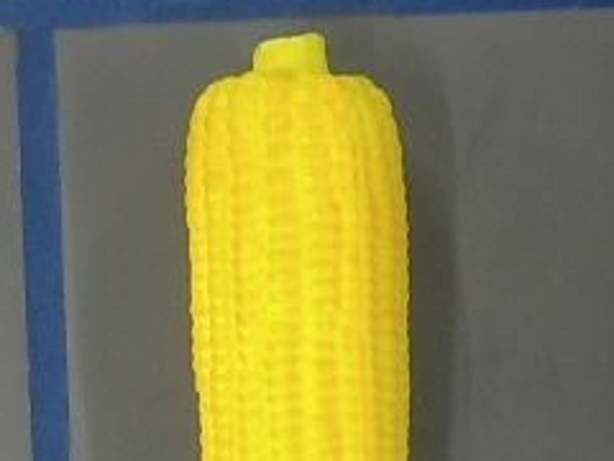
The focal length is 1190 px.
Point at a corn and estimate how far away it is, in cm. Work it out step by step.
Position in the image: (298, 239)
Endpoints: (202, 450), (404, 441)
Apparent span = sqrt((404 - 202)**2 + (450 - 441)**2) = 202 px
Real span ~ 4.6 cm
Distance = focal length * real span / apparent span = 1190 * 4.6 / 202 = 27.1 cm
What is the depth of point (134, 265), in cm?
30.1
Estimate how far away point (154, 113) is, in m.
0.300
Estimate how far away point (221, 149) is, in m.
0.262
